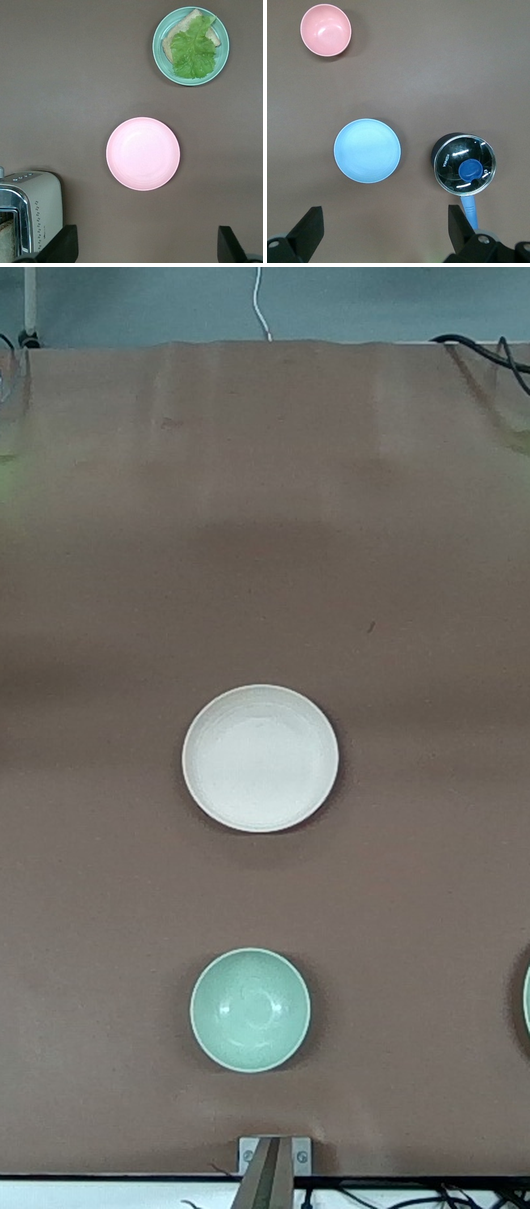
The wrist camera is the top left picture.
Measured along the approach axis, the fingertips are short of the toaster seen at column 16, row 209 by 31.0 cm.
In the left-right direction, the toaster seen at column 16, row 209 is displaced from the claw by 28.8 cm left.
